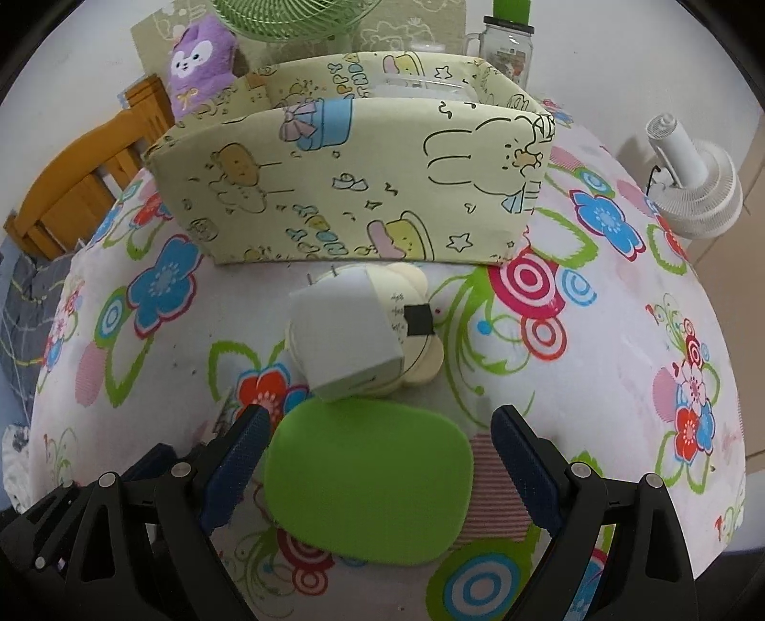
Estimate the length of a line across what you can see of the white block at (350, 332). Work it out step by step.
Real size ≈ 4.1 cm
Edges: (295, 359), (387, 315)
Size in the image = √((387 - 295)² + (359 - 315)²) = 102 px
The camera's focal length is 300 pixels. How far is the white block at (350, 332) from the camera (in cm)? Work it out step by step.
Distance from the camera = focal length · real size / size in the image = 300 · 4.1 / 102 = 12.1 cm
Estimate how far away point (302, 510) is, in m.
0.11
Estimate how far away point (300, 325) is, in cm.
11.9
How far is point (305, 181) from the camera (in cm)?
11.5
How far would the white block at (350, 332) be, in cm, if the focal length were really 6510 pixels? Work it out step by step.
Distance from the camera = focal length · real size / size in the image = 6510 · 4.1 / 102 = 261.7 cm
